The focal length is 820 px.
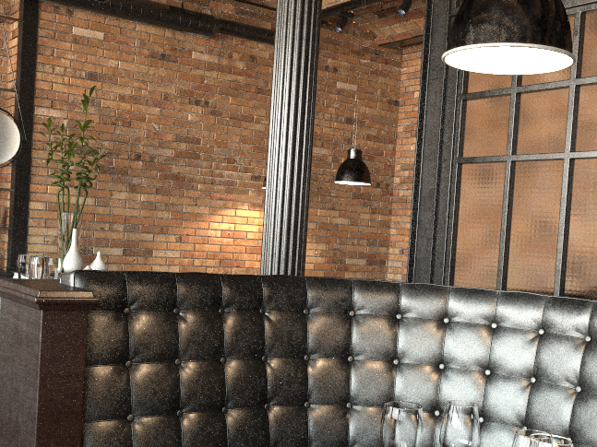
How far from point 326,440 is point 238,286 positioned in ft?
2.16

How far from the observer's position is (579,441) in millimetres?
2656

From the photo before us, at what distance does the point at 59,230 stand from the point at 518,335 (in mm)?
4715

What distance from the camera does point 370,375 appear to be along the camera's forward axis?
3058 mm

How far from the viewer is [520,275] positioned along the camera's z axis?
357 centimetres

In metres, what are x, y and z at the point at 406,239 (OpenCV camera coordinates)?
(1.20, 0.18, 9.04)

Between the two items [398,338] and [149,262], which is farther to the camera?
[149,262]

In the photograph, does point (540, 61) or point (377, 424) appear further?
point (377, 424)

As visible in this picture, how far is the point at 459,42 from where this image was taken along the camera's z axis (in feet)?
5.81

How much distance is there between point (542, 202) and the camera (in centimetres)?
350

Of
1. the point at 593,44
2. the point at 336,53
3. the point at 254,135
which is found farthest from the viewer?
the point at 336,53

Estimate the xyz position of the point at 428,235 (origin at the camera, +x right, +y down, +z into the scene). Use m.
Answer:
(0.64, 0.06, 4.04)

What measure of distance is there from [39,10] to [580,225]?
5.24m

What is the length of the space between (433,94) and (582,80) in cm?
88

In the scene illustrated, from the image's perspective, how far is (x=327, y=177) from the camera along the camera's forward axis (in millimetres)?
8731

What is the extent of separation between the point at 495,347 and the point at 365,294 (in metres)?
0.53

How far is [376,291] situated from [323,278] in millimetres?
208

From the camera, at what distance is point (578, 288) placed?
332 centimetres

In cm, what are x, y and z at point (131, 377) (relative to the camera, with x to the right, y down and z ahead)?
(-55, 50, 266)

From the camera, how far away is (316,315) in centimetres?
308

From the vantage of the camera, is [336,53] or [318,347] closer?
[318,347]

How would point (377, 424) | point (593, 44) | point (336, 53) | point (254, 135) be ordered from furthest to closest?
point (336, 53) > point (254, 135) > point (593, 44) > point (377, 424)

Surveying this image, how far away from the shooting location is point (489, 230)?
3733mm
